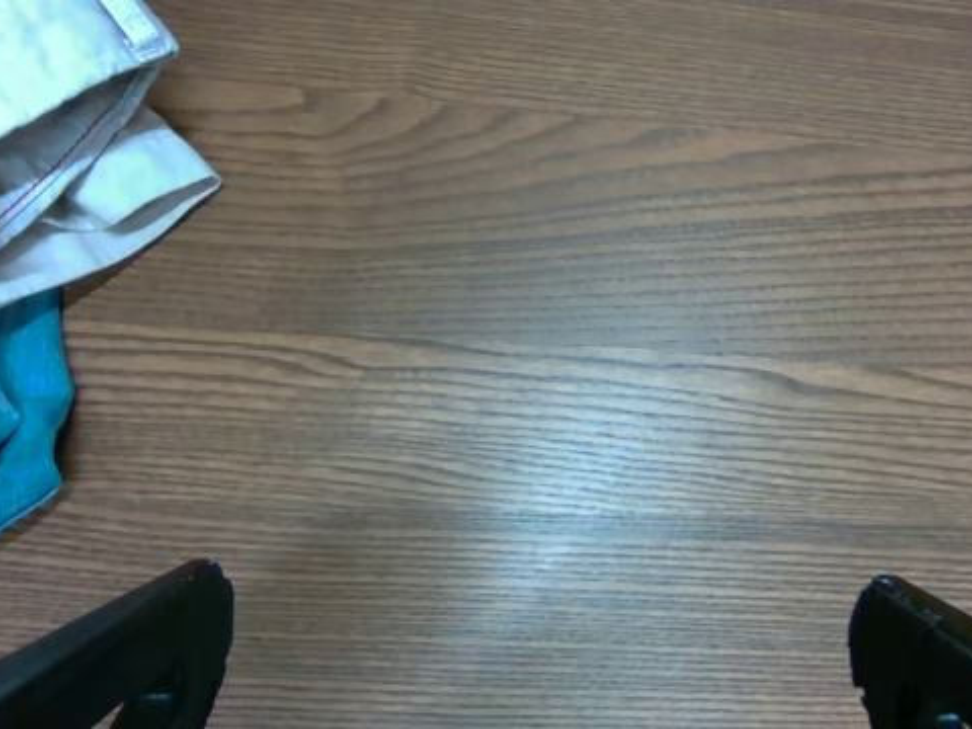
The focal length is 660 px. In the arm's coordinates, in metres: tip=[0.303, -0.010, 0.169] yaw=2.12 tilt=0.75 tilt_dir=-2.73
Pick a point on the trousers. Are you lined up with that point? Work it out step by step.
Trousers: pixel (9, 122)
Going straight down, the gripper lands at: (489, 571)
Offset right in the picture ≈ -0.165 m
Offset up in the picture ≈ 0.140 m
Picture right, in the arm's axes = (cos(yaw), sin(yaw)) = (cos(2.12), sin(2.12)) = (-0.522, 0.853)
Picture up, in the arm's axes = (-sin(yaw), cos(yaw)) = (-0.853, -0.522)
Move = offset right × picture right + offset up × picture up = -0.165 × (-0.522, 0.853) + 0.140 × (-0.853, -0.522) = (-0.033, -0.214) m
Goal = tip + move = (0.303, -0.010) + (-0.033, -0.214) = (0.270, -0.224) m
Length of the move = √((-0.033)² + (-0.214)²) = 0.217 m
Lined up (within 0.02 m)? 0.217 ≥ 0.02, so no
